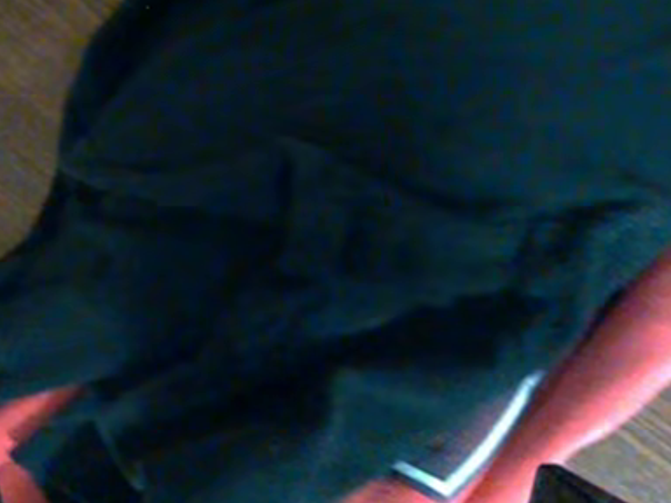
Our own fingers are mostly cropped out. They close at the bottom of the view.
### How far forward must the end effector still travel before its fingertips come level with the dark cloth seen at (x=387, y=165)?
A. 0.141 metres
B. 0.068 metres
B

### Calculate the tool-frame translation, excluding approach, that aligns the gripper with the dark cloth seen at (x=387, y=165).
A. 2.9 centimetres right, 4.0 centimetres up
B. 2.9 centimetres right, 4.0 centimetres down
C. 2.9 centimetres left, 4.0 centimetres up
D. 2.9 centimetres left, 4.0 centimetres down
A

